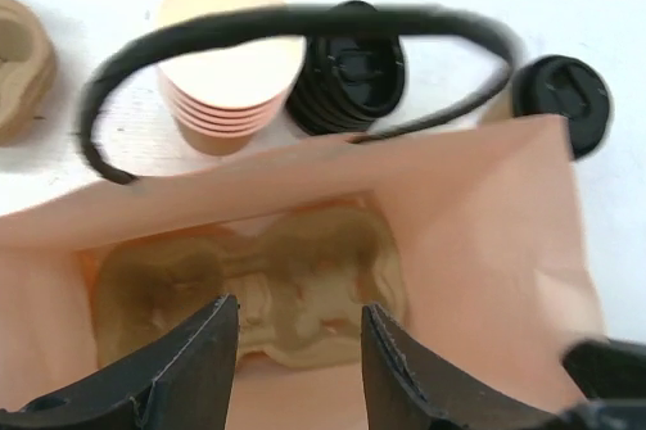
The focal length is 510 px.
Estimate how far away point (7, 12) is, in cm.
33.9
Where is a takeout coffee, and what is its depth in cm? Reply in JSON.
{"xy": [561, 99], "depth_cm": 39.2}
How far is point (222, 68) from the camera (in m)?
0.290
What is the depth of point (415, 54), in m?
0.484
